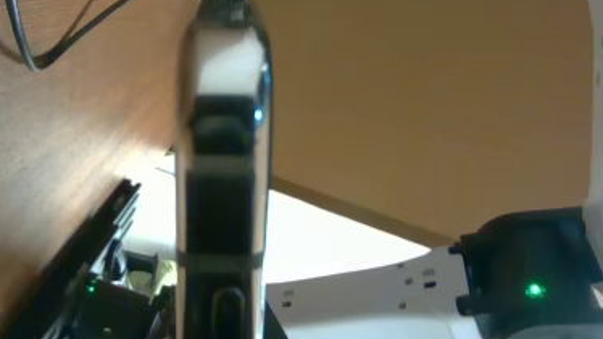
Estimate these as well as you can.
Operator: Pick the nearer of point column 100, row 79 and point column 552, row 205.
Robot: point column 100, row 79
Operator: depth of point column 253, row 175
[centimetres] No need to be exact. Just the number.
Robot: 7
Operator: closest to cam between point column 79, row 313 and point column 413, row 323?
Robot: point column 413, row 323
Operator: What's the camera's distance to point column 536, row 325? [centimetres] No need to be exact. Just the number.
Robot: 32
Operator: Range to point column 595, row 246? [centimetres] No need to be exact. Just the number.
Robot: 33
